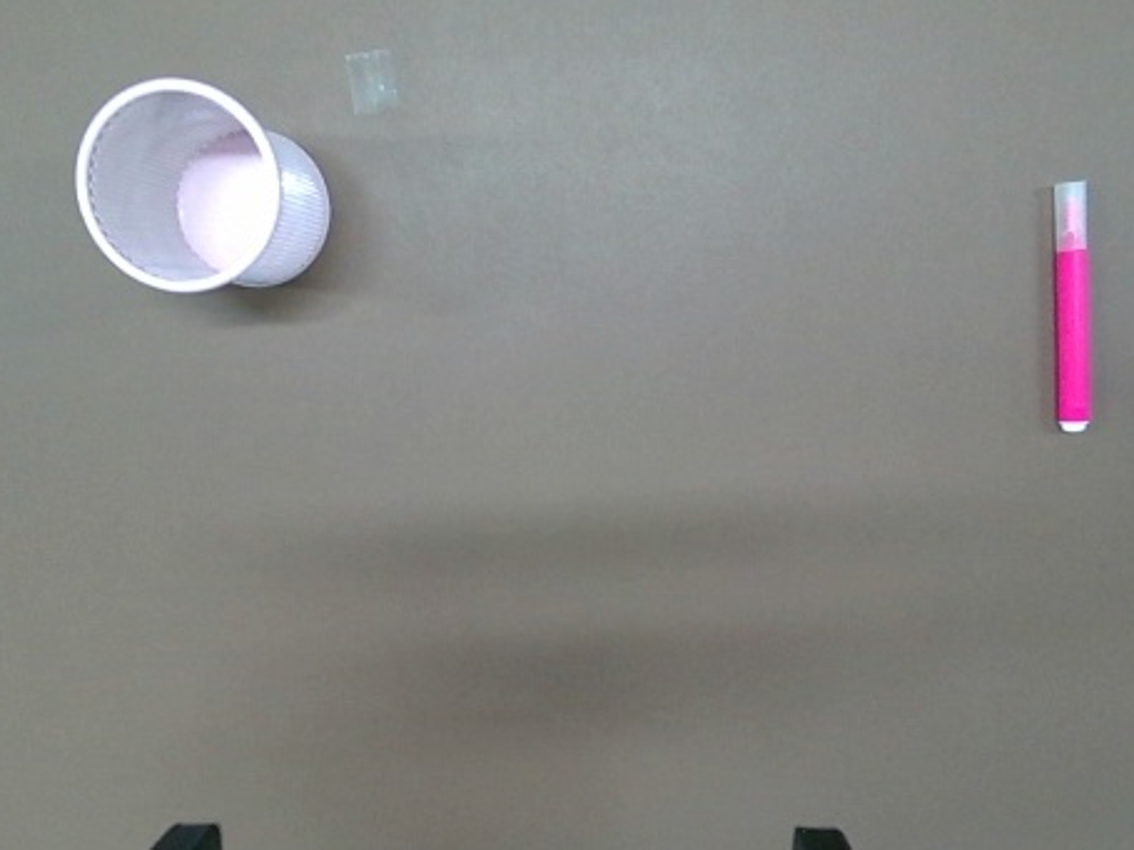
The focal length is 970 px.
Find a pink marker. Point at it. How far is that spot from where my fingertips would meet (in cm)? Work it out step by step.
Where the fingertips would meet: at (510, 849), depth ≈ 16.4 cm
Pink marker: at (1075, 380), depth ≈ 51.7 cm
Forward = object depth − fingertip depth = 51.7 − 16.4 = 35.3 cm
Right of the fingertips ≈ 28.2 cm
Down from the fingertips ≈ -11.8 cm
Distance = √(forward² + right² + down²) = √(35.3² + 28.2² + (-11.8)²) = 46.7 cm
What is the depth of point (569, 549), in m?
0.549
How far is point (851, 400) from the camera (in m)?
0.529
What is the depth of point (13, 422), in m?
0.541
